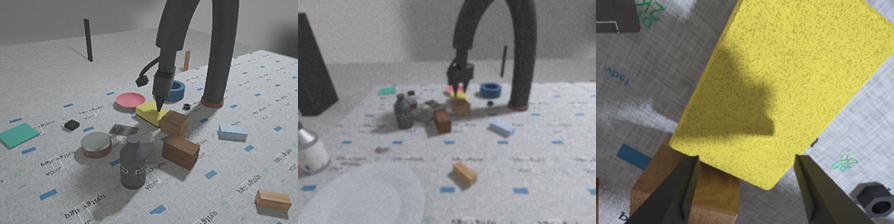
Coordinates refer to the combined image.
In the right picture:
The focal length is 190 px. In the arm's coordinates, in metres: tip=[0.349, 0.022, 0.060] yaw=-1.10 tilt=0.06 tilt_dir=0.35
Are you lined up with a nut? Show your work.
Nut: pixel (876, 196)
Where the gripper would land: (746, 139)
Gap right in the picture: about 0.109 m
Gap up in the picture: about -0.073 m
Picture right, in the arm's axes = (cos(yaw), sin(yaw)) = (cos(-1.10), sin(-1.10)) = (0.454, -0.891)
Picture up, in the arm's axes = (-sin(yaw), cos(yaw)) = (0.891, 0.454)
Move = gap right * picture right + gap up * picture up = 0.109 * (0.454, -0.891) + (-0.073) * (0.891, 0.454) = (-0.016, -0.130) m
Target = tip + move = (0.349, 0.022) + (-0.016, -0.130) = (0.333, -0.108) m
Distance to move = sqrt((-0.016)^2 + (-0.130)^2) = 0.131 m
Lined up (within 0.02 m)? 0.131 >= 0.02, so no
